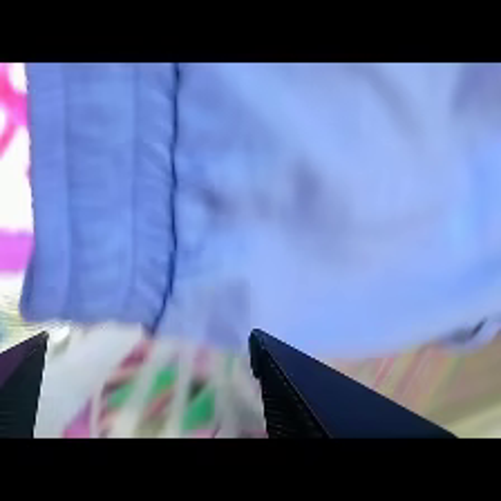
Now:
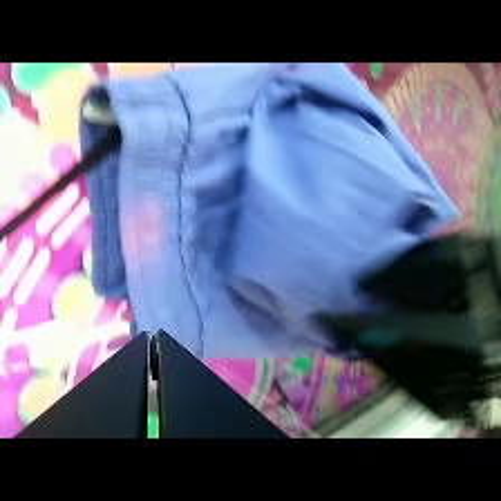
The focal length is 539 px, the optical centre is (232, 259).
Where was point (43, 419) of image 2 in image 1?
on the gripper
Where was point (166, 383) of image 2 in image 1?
on the gripper
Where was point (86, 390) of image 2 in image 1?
on the gripper
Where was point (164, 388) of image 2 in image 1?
on the gripper
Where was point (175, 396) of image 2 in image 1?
on the gripper
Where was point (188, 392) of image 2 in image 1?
on the gripper
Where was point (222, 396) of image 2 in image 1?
on the gripper
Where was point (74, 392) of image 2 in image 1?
on the gripper
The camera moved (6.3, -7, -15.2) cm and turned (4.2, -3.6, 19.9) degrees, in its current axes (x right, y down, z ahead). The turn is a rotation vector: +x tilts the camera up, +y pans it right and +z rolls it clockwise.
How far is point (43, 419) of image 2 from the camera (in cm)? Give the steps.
Same point in image 1: it moves with the camera, so can't triangulate
Depth ~ 10.4 cm
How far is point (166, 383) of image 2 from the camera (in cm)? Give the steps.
Same point in image 1: it moves with the camera, so can't triangulate
Depth ~ 12.5 cm
